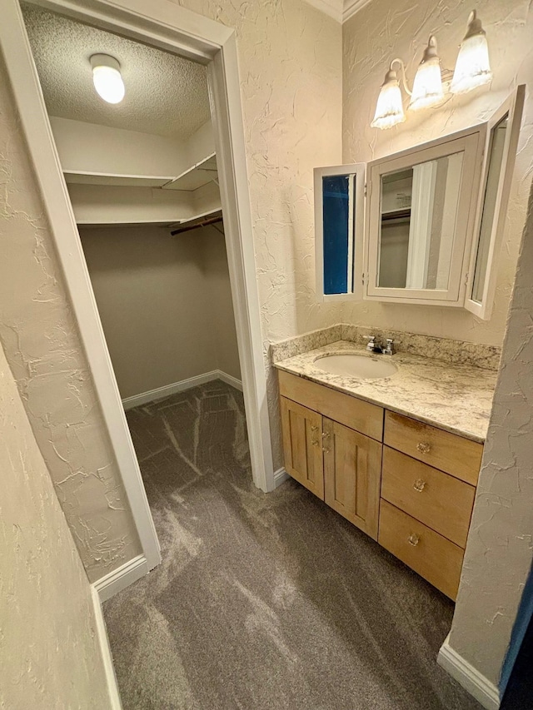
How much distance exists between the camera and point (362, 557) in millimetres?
1332

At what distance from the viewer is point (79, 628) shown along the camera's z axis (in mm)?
788

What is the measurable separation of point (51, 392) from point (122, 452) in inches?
14.0

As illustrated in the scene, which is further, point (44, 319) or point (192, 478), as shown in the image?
point (192, 478)

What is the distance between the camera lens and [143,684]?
980 millimetres

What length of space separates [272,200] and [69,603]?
63.2 inches

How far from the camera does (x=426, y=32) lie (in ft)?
3.85

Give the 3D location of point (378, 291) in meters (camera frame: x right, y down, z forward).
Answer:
(0.57, -0.32, 1.47)

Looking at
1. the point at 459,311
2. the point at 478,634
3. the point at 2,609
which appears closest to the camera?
the point at 2,609

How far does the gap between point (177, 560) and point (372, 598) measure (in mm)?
876

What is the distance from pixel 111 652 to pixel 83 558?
34 cm

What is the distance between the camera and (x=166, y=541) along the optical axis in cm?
148

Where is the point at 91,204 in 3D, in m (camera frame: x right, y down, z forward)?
(-1.31, -1.12, 2.17)

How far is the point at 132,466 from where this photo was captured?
1214 mm

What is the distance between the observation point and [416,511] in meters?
1.09

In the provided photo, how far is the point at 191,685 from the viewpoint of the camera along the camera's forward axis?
0.97 m

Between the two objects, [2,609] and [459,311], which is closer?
[2,609]

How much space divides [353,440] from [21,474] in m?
1.11

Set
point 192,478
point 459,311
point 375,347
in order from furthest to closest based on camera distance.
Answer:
1. point 192,478
2. point 375,347
3. point 459,311

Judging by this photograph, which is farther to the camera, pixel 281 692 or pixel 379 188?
pixel 379 188

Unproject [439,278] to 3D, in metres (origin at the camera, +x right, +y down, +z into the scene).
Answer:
(0.76, -0.34, 1.27)

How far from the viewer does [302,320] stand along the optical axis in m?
1.64

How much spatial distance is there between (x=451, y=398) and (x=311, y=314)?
837mm
